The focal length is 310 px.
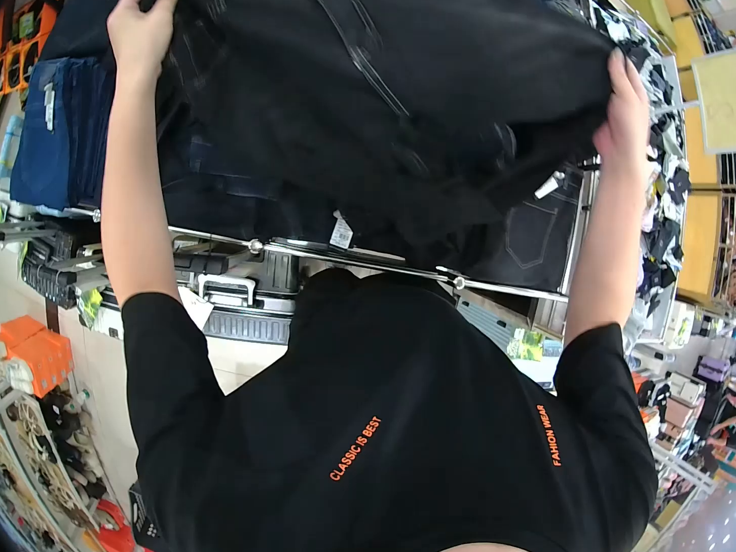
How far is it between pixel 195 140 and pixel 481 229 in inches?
24.03

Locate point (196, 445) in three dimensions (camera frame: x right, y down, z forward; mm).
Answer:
(-124, 118, 172)

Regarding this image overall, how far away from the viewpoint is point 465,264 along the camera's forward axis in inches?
25.35

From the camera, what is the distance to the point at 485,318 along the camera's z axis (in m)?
1.119

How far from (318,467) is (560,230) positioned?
0.741 m

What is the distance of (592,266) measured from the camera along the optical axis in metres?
0.305

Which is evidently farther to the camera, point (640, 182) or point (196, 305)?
point (196, 305)

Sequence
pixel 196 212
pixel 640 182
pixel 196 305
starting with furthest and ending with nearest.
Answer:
pixel 196 305 > pixel 196 212 > pixel 640 182

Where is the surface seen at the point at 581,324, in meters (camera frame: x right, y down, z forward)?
(0.272, 0.065, 0.332)

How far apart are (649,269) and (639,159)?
0.853m

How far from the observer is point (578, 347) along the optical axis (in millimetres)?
315

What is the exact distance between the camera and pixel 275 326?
806 millimetres

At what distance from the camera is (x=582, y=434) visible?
201mm

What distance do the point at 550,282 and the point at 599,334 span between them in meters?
0.461

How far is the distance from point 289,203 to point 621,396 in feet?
1.891

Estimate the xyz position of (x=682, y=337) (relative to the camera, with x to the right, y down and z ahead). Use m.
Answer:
(2.098, 0.450, 1.259)

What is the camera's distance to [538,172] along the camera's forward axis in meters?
0.362

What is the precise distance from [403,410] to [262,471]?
0.118 meters

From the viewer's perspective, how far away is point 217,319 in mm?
774

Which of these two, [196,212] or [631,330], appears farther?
[631,330]

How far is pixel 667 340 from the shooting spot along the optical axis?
1.254 metres

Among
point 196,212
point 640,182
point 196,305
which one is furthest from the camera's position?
point 196,305
